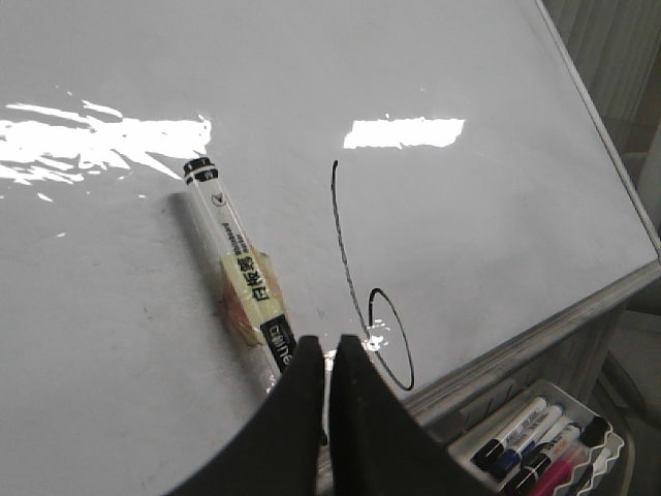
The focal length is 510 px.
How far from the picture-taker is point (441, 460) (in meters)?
0.070

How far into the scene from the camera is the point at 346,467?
82 millimetres

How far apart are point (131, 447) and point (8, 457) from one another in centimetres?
3.9

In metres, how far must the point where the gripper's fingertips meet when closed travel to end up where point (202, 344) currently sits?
0.112

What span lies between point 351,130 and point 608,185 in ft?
1.226

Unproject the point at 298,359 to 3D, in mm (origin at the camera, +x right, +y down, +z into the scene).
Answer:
(-6, 25, 99)

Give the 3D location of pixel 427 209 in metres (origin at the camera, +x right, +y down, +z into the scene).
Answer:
(0.066, -0.013, 0.351)

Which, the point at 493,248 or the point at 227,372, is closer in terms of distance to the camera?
the point at 227,372

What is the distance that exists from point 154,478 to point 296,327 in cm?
8.6

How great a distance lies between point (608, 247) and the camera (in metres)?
0.510

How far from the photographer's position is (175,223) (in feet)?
0.747

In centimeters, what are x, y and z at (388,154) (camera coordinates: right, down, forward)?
(4.0, -5.0, 34.8)

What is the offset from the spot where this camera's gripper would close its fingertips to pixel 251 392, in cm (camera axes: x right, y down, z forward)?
(-3.4, 3.8, 10.4)

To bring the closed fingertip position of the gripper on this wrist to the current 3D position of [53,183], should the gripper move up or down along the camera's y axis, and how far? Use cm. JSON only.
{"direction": "up", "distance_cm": 5.0}

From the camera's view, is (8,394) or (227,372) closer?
(8,394)

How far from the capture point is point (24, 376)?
0.176 metres

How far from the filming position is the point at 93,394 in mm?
187

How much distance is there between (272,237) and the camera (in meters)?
0.256

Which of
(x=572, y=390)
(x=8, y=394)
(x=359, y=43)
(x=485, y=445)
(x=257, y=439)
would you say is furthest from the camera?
(x=572, y=390)

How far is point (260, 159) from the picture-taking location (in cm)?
27.0

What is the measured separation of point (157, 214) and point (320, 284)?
0.089 metres

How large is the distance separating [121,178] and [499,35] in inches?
17.36

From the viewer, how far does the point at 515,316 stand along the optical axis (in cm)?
37.2

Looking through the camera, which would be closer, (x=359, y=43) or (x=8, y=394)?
(x=8, y=394)

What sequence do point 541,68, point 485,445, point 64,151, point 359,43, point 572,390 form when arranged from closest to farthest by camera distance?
point 64,151 < point 359,43 < point 485,445 < point 541,68 < point 572,390

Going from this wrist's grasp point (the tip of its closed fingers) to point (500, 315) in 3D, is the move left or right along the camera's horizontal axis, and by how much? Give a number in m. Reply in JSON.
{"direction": "right", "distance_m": 0.120}

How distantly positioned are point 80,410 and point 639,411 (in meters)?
1.249
